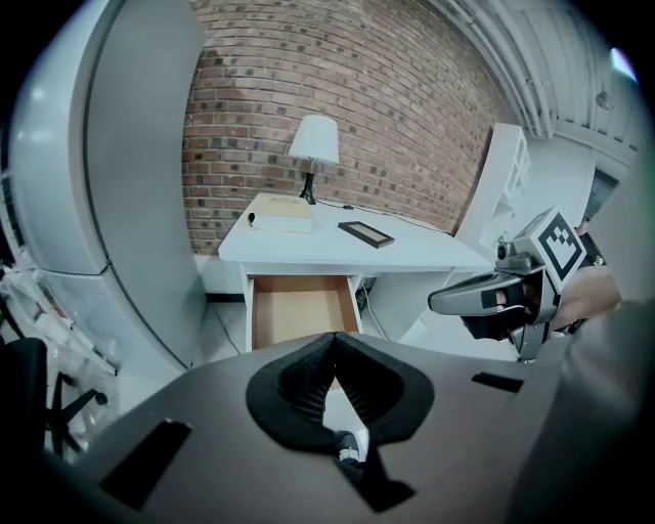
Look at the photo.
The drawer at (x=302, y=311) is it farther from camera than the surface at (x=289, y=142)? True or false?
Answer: False.
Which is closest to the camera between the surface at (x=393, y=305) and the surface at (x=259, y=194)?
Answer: The surface at (x=259, y=194).
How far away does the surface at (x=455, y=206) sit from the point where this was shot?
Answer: 119.8 centimeters.
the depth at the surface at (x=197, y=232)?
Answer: 70.7 centimeters.
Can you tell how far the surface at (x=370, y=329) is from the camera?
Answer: 104.1 centimeters.
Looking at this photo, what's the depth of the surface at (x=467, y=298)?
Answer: 12.9 centimeters.
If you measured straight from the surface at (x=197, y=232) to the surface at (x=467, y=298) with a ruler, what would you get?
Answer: 107.8 centimeters.
